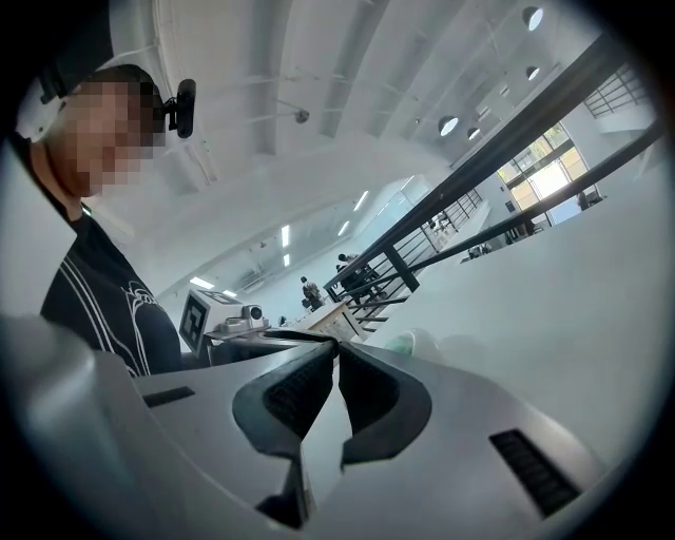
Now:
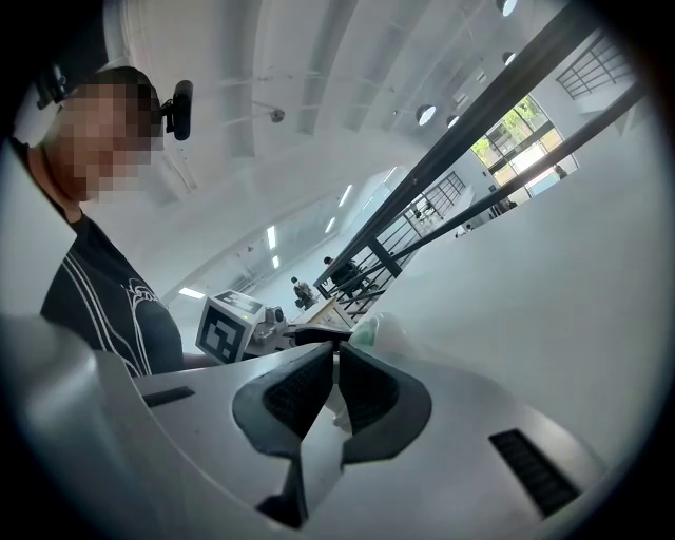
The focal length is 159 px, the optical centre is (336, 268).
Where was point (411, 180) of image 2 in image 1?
[437, 196]
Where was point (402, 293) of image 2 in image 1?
[421, 307]
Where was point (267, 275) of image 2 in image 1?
[276, 272]
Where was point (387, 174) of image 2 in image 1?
[404, 182]
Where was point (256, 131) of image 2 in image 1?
[279, 130]
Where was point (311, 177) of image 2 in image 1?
[330, 180]
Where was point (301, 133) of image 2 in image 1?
[323, 135]
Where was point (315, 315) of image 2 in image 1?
[324, 318]
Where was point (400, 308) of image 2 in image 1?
[418, 323]
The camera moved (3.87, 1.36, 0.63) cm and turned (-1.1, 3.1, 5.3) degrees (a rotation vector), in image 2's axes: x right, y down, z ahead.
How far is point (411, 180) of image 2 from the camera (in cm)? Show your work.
Same point in image 1: (437, 196)
Lens distortion: too large to triangulate
Depth by eye ~ 50.4 cm
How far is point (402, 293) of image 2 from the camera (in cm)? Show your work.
Same point in image 1: (421, 307)
Lens distortion: too large to triangulate
Depth by eye ~ 41.4 cm
